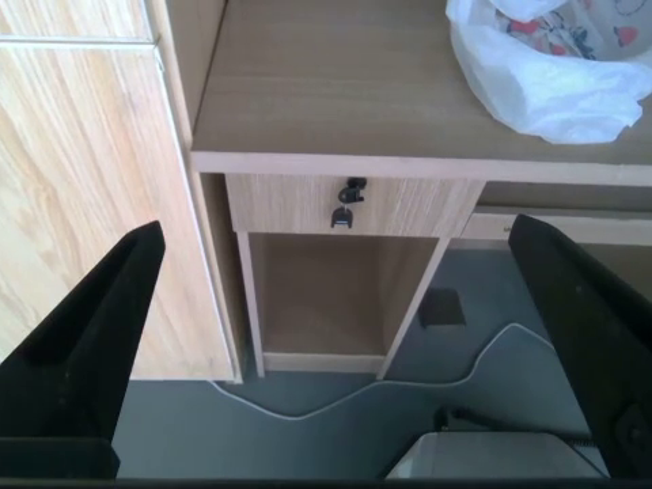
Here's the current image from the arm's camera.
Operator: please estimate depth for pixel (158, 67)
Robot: The depth is 358 mm.
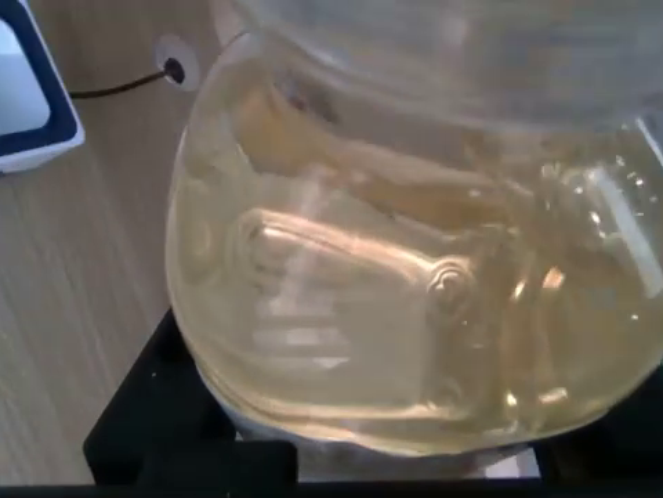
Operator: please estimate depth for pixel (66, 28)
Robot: The depth is 356 mm.
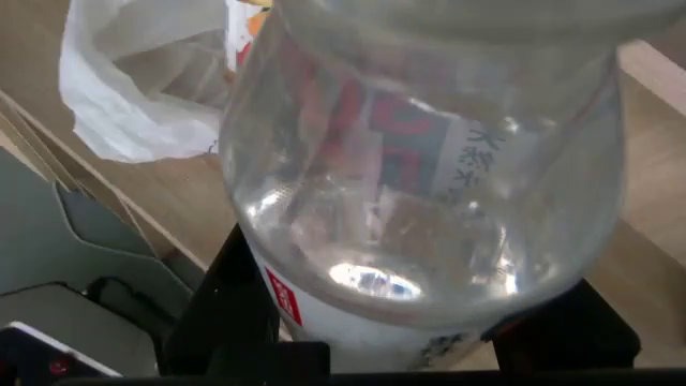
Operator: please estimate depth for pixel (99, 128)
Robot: The depth is 360 mm.
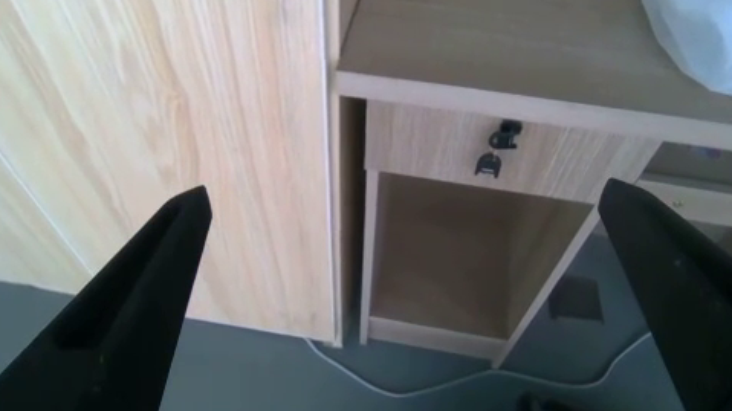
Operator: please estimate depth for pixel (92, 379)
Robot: The depth is 76 mm.
